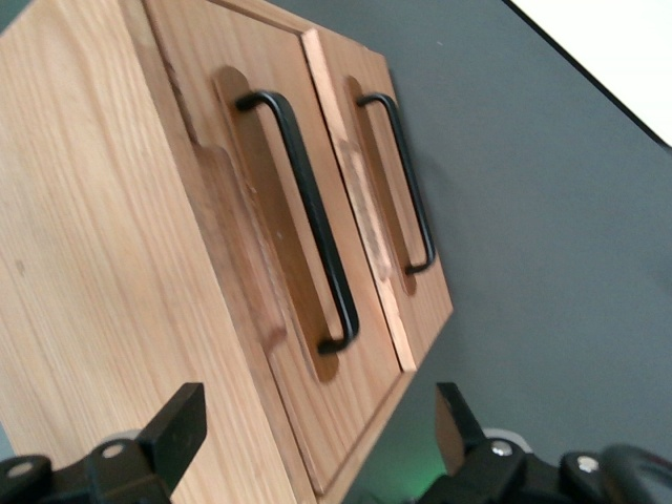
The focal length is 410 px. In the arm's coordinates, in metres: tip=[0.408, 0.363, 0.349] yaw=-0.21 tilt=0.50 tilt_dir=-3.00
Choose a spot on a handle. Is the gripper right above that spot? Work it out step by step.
Handle: at (276, 102)
Going straight down, the gripper lands at: (479, 212)
Error right in the image ~ -0.073 m
Error up in the image ~ 0.112 m
Image right, in the arm's axes = (cos(yaw), sin(yaw)) = (cos(-0.21), sin(-0.21)) = (0.978, -0.208)
Image up, in the arm's axes = (-sin(yaw), cos(yaw)) = (0.208, 0.978)
Move = error right * image right + error up * image up = -0.073 * (0.978, -0.208) + 0.112 * (0.208, 0.978) = (-0.048, 0.125) m
New position = tip + move = (0.408, 0.363) + (-0.048, 0.125) = (0.360, 0.488) m
Length of the move = sqrt((-0.048)**2 + 0.125**2) = 0.134 m
Lined up (within 0.02 m)? 0.134 >= 0.02, so no
